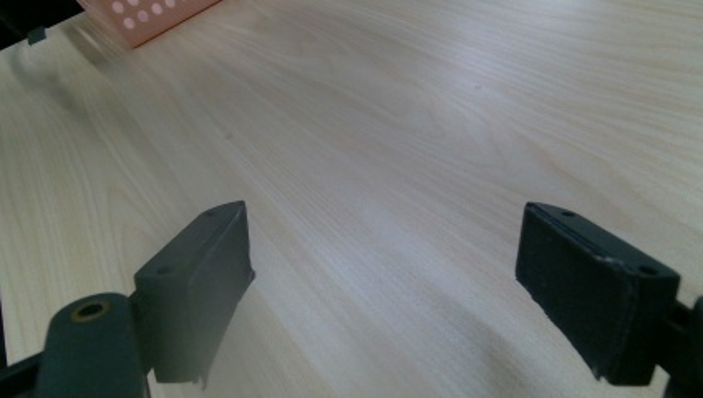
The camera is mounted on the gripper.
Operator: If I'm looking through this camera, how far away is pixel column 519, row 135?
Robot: Around 0.188 m.
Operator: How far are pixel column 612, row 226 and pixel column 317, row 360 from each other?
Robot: Around 0.132 m.
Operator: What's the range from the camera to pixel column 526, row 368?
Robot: Around 0.123 m.
